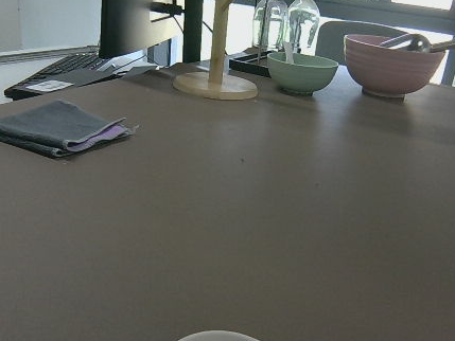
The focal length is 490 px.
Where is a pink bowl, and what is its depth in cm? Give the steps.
Position in the image: (387, 72)
Edge pixels: (345, 57), (429, 78)
Span in pixels = √((429 − 345)² + (78 − 57)²) = 87 px
True span ≈ 16.3 cm
Depth = focal length × true span / span in pixels = 490 × 16.3 / 87 = 91.8 cm
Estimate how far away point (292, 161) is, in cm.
58.3
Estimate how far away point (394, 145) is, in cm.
68.3
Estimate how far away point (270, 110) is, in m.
0.783
